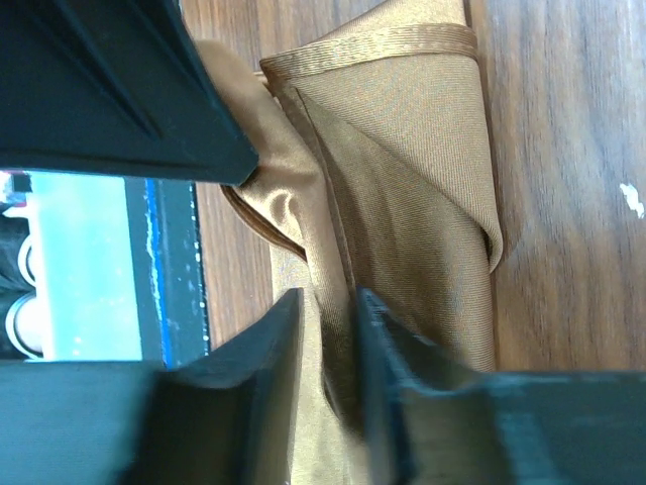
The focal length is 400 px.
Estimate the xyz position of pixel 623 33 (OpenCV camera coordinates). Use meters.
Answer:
(0.072, -0.053, 0.097)

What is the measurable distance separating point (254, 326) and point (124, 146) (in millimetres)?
57

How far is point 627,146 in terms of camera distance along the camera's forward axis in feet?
0.322

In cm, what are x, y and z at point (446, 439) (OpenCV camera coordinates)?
(1.3, 2.2, 4.6)

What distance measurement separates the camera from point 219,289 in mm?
247

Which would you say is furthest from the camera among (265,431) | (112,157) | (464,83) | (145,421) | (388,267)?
(388,267)

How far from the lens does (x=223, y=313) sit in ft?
0.807

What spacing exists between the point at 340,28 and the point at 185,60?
71 millimetres

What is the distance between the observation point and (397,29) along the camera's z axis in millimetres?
120

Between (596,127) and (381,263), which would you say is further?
(381,263)

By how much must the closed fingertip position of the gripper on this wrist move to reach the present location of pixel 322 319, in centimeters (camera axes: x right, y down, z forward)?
(-0.2, 0.7, -0.9)

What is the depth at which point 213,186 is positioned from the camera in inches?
9.48

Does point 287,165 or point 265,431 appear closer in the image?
point 265,431

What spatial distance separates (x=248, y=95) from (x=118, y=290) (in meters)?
0.299

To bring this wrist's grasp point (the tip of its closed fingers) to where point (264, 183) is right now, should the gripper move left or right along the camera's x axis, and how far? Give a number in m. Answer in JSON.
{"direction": "left", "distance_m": 0.021}

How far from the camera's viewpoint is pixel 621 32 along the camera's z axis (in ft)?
0.318

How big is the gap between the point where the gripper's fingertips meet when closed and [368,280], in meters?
0.017

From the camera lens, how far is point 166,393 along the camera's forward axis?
0.123 ft

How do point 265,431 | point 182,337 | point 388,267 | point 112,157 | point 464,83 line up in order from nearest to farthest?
1. point 265,431
2. point 112,157
3. point 464,83
4. point 388,267
5. point 182,337

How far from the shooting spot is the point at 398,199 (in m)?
0.139

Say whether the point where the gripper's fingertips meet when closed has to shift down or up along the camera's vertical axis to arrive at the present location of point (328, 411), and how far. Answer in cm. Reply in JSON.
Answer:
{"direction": "down", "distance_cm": 4.7}

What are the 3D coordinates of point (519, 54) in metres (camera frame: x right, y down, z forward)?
(0.054, -0.056, 0.114)

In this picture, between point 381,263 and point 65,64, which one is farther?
point 381,263

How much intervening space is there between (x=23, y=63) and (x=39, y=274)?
0.679 m

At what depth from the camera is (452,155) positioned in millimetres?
120

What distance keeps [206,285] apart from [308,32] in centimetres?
16.3

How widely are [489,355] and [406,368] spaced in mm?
62
